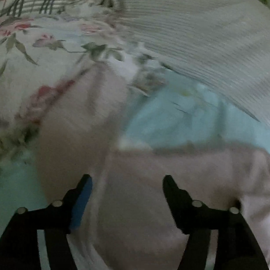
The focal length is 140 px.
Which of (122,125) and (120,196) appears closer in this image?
(120,196)

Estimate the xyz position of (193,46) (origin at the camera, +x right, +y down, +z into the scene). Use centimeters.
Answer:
(15.2, -22.9, 27.3)

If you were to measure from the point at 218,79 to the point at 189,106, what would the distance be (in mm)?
148

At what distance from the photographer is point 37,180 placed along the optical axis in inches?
5.38

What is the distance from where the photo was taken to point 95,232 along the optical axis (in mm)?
117

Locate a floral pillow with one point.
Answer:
(20, 66)

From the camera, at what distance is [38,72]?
5.91 inches

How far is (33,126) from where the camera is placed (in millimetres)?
170

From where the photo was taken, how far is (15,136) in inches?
5.97

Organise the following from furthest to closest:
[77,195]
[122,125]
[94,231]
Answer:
[122,125], [94,231], [77,195]

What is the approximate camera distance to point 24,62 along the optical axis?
0.13 metres

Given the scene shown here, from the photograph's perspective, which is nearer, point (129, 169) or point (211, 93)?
point (129, 169)

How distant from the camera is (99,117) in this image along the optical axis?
21.8 cm

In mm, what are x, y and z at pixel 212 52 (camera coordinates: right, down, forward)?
(201, -211, 258)

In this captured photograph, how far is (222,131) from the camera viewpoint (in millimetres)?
239

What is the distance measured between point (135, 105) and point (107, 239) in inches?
8.45

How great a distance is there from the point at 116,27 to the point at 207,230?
42.4 centimetres

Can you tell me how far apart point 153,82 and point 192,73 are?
128 mm
